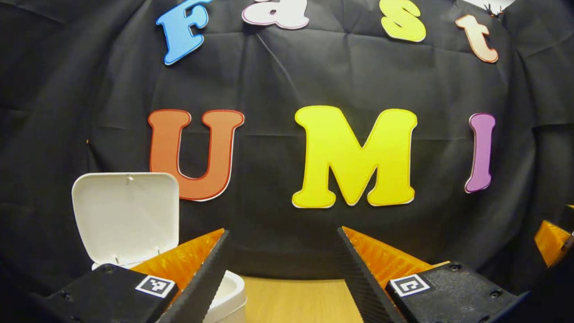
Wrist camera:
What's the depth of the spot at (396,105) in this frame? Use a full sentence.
Measured from the camera, the spot at (396,105) is 0.556 m away.
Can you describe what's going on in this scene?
A two-fingered gripper with orange pads and black-and-white markers points toward a dark cloth backdrop decorated with colorful letters. Below the letters, a white container with a raised lid sits on the left, partly hidden by the gripper. A light wood-toned surface shows between the fingers.
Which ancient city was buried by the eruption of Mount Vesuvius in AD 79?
Pompeii
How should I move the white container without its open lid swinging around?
Close the lid first, then lift by the base.
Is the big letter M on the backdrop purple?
No, the big M is yellow.
